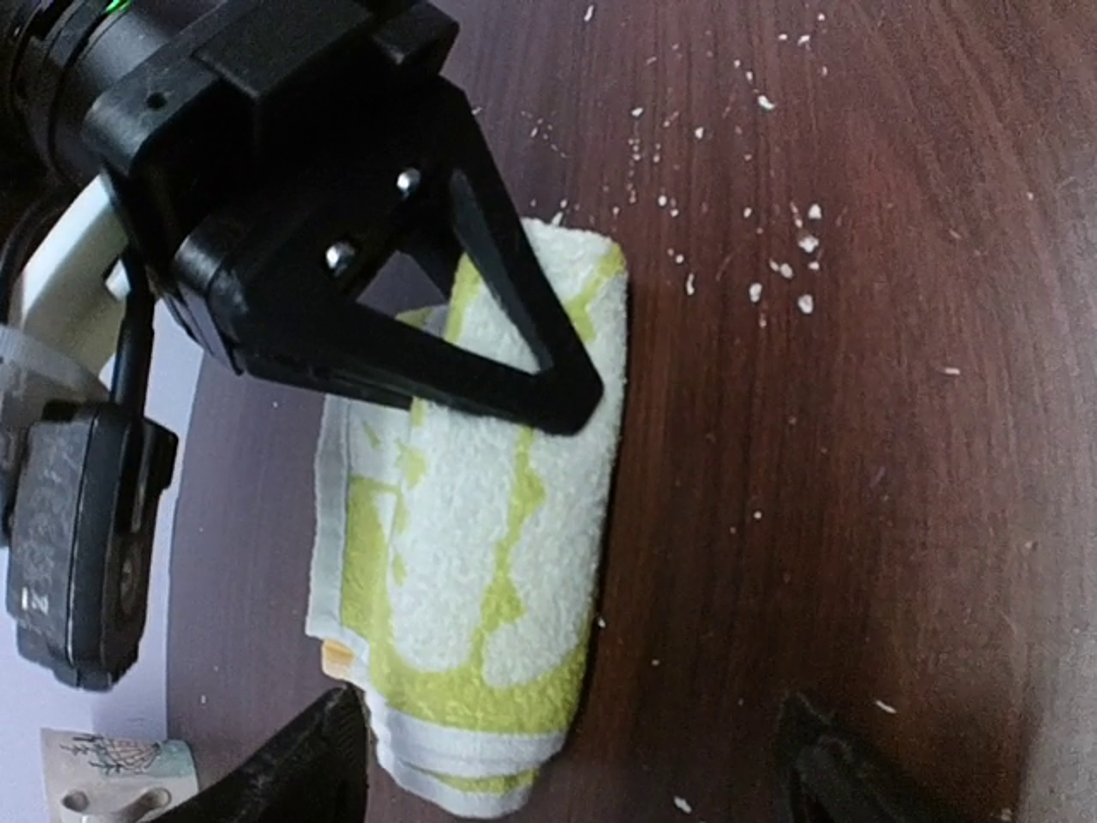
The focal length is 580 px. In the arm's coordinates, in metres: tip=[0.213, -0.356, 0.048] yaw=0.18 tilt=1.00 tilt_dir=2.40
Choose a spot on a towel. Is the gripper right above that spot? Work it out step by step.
Towel: pixel (458, 522)
Going straight down, the gripper lands at: (677, 701)
Error right in the image ~ -0.023 m
Error up in the image ~ 0.039 m
Image right, in the arm's axes = (cos(yaw), sin(yaw)) = (cos(0.18), sin(0.18)) = (0.984, 0.179)
Image up, in the arm's axes = (-sin(yaw), cos(yaw)) = (-0.179, 0.984)
Move = error right * image right + error up * image up = -0.023 * (0.984, 0.179) + 0.039 * (-0.179, 0.984) = (-0.030, 0.034) m
New position = tip + move = (0.213, -0.356) + (-0.030, 0.034) = (0.183, -0.322) m
Length of the move = sqrt((-0.030)**2 + 0.034**2) = 0.045 m
Lined up (within 0.02 m)? 0.045 >= 0.02, so no
